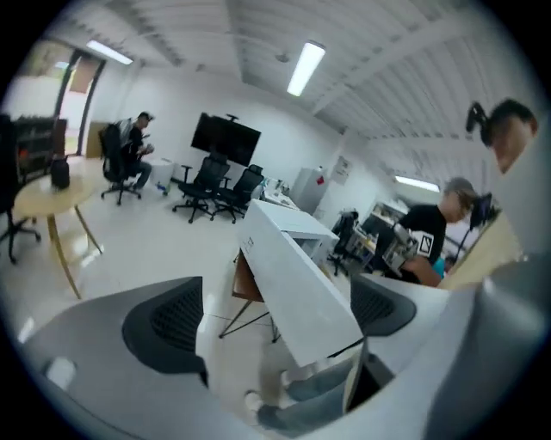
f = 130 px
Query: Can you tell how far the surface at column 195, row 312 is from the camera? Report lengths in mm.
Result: 57 mm
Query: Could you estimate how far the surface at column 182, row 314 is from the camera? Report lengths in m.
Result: 0.047 m
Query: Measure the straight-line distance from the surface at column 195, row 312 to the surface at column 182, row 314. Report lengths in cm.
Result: 1.2 cm
